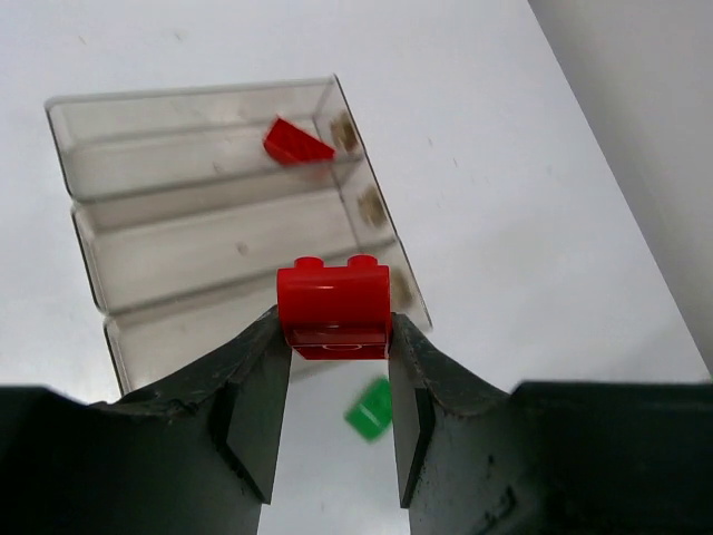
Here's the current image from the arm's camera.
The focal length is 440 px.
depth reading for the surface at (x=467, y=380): 8.6cm
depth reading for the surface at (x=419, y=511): 7.7cm
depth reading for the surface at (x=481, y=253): 48.3cm
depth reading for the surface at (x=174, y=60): 40.4cm
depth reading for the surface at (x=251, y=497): 9.6cm
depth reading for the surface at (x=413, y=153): 48.5cm
